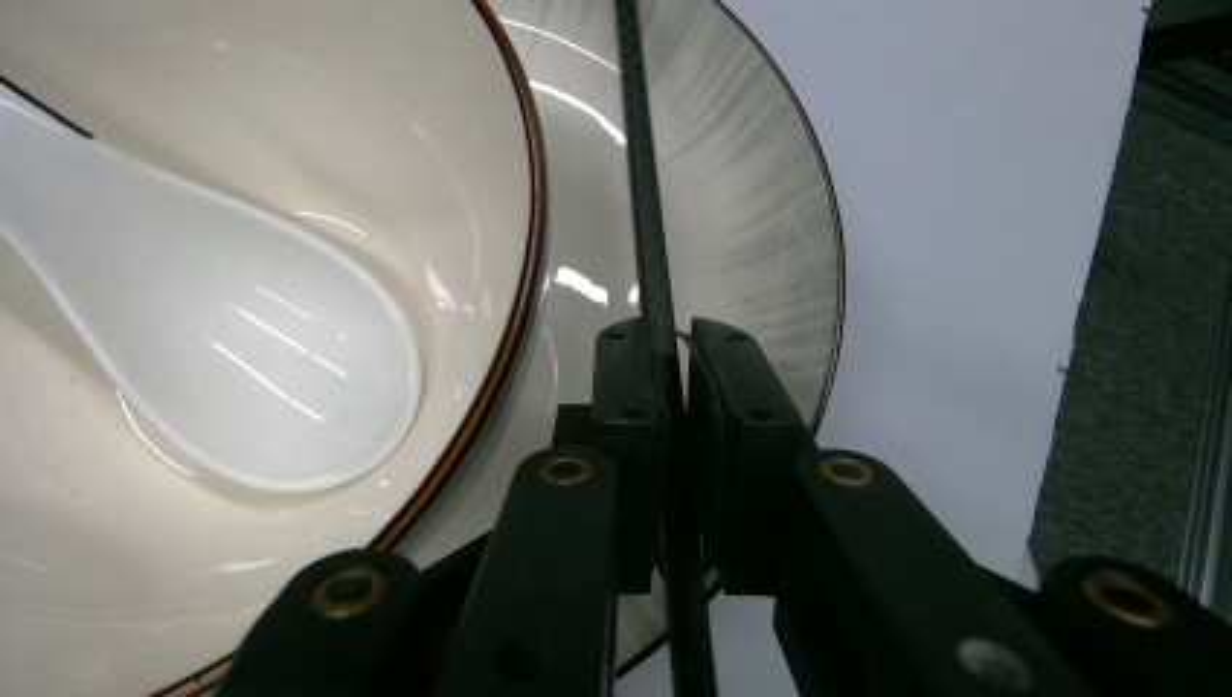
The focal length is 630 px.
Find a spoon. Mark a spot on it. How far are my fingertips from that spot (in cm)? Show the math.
Where the fingertips would meet: at (665, 385), depth ≈ 11.2 cm
Spoon: at (245, 332), depth ≈ 10.7 cm
Ahead = object depth - fingertip depth = 10.7 - 11.2 = -0.5 cm
Right of the fingertips ≈ -7.2 cm
Down from the fingertips ≈ -0.9 cm
Total distance = √(ahead² + right² + down²) = √((-0.5)² + (-7.2)² + (-0.9)²) = 7.3 cm
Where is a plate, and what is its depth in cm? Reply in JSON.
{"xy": [289, 100], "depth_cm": 11.8}
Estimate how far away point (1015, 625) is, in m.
0.050
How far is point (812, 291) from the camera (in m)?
0.122
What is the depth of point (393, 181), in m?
0.121
